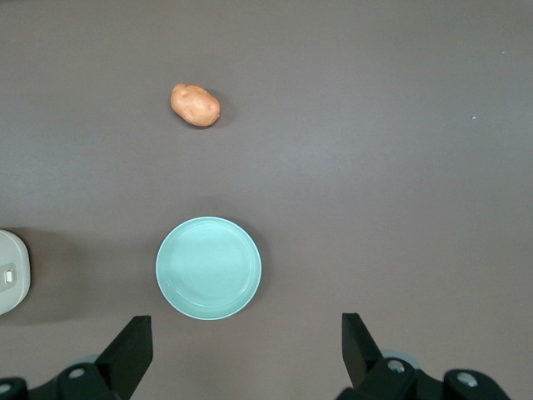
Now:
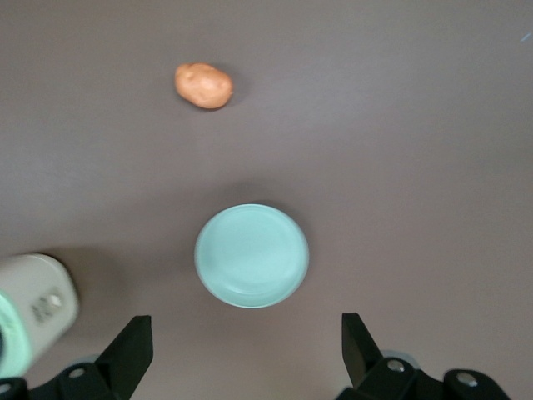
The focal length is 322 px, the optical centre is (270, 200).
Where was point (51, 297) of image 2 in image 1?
[5, 273]
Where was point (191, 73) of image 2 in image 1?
[185, 92]
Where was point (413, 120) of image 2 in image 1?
[375, 169]
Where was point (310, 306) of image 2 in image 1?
[257, 327]
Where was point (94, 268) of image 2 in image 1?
[56, 254]
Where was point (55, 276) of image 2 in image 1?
[15, 254]
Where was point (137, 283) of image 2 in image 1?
[94, 276]
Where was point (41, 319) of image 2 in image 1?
out of view
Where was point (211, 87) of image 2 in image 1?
[202, 106]
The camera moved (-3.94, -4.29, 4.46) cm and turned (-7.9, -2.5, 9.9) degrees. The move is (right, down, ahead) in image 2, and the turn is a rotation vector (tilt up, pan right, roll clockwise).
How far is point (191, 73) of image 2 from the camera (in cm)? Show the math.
Same point in image 1: (185, 92)
Lens distortion: small
With the camera's turn undone = (185, 92) rotated by (7.9, 2.5, -9.9) degrees = (174, 58)
Parallax in x = 174 − 191 = -17 px
Pixels from centre = 174 − 270 = -96 px
Depth = (focal length × move right − pixels from centre × move ahead) / parallax = (322 × (-3.94) − (-96) × 4.46) / (-17) = (-1268.68 − (-428.16)) / (-17) = -840.52 / (-17) = 49.4 cm
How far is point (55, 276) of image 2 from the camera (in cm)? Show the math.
Same point in image 1: (15, 254)
Lens distortion: small
With the camera's turn undone = (15, 254) rotated by (7.9, 2.5, -9.9) degrees = (51, 248)
Parallax in y = 248 − 276 = -28 px
Pixels from centre = 248 − 200 = 48 px
Depth = (focal length × move down − pixels from centre × move ahead) / parallax = (322 × (-4.29) − 48 × 4.46) / (-28) = (-1381.38 − 214.08) / (-28) = -1595.46 / (-28) = 57.0 cm
